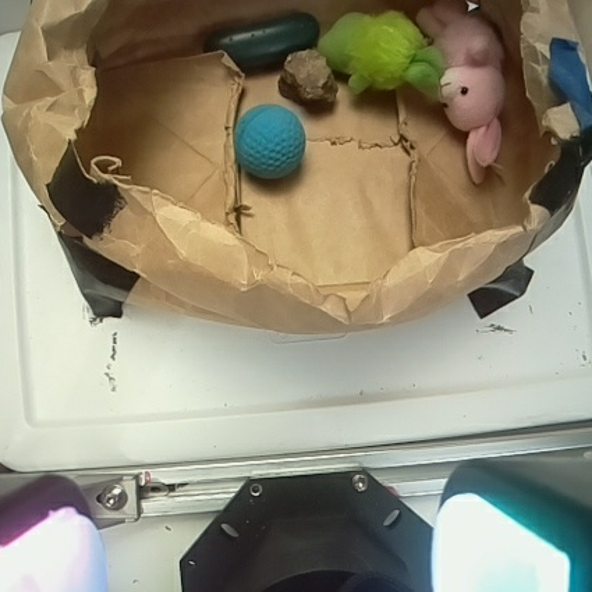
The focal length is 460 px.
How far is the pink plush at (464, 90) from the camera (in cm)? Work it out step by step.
Physical size ≈ 3.7 cm
Opposite edges: (441, 97), (504, 78)
Size in the image = √((504 − 441)² + (97 − 78)²) = 66 px
Distance from the camera = focal length × physical size / size in the image = 460 × 3.7 / 66 = 25.8 cm
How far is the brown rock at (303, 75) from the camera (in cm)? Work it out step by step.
Physical size ≈ 3.3 cm
Opposite edges: (282, 69), (335, 86)
Size in the image = √((335 − 282)² + (86 − 69)²) = 56 px
Distance from the camera = focal length × physical size / size in the image = 460 × 3.3 / 56 = 27.1 cm
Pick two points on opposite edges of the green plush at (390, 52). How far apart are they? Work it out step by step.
Physical size ≈ 7.2 cm
Opposite edges: (318, 49), (440, 55)
Size in the image = √((440 − 318)² + (55 − 49)²) = 122 px
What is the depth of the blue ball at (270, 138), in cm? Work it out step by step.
Physical size ≈ 4.0 cm
Opposite edges: (270, 105), (270, 178)
Size in the image = 178 − 105 = 73 px
Distance from the camera = focal length × physical size / size in the image = 460 × 4.0 / 73 = 25.2 cm
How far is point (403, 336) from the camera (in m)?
0.272
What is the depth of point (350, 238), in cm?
27.6
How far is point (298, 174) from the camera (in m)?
0.281
